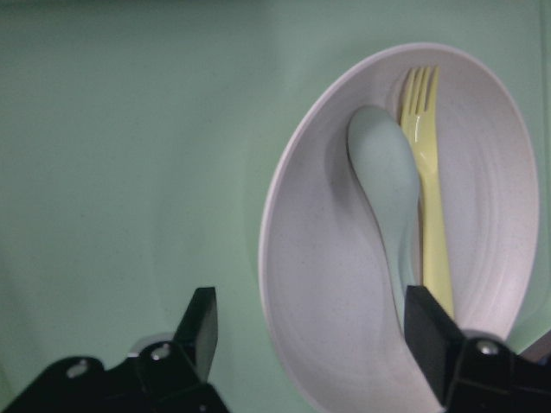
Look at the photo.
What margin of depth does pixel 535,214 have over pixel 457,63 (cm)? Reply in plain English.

4.6 cm.

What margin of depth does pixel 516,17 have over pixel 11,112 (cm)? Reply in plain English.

12.2 cm.

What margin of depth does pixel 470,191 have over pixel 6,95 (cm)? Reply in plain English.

11.4 cm.

